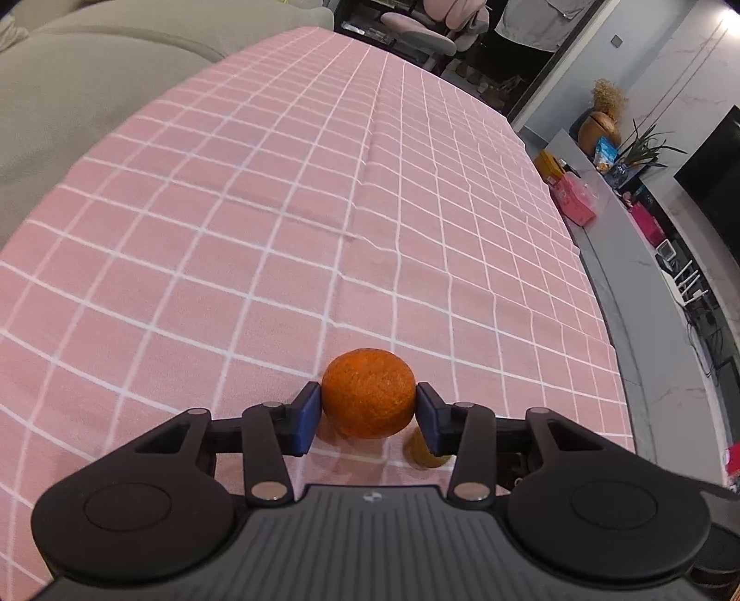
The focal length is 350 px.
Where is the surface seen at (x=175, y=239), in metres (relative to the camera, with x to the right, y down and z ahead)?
(-0.126, -0.044, 0.191)

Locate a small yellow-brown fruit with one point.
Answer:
[418,450]

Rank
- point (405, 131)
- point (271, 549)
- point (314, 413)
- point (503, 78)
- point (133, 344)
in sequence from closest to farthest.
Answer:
point (271, 549) → point (314, 413) → point (133, 344) → point (405, 131) → point (503, 78)

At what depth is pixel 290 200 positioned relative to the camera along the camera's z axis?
251mm

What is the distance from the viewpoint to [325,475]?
156mm

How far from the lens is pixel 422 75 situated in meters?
0.68

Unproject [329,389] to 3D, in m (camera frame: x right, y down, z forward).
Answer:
(-0.018, 0.034, 0.142)

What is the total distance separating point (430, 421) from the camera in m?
0.12

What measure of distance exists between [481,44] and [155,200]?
3768 mm

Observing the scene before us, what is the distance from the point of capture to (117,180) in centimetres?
19.4

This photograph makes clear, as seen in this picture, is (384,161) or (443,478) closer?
(443,478)

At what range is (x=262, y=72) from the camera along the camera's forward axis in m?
0.37

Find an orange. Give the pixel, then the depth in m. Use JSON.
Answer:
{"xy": [367, 397], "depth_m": 0.136}

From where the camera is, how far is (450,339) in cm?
24.2

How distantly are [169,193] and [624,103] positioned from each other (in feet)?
9.56

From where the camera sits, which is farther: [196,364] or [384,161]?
[384,161]

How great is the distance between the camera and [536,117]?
230.3 cm

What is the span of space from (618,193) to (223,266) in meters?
2.28

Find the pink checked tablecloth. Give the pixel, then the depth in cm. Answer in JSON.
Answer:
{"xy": [277, 208], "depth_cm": 24.1}

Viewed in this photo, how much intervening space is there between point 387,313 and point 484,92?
343.0 centimetres
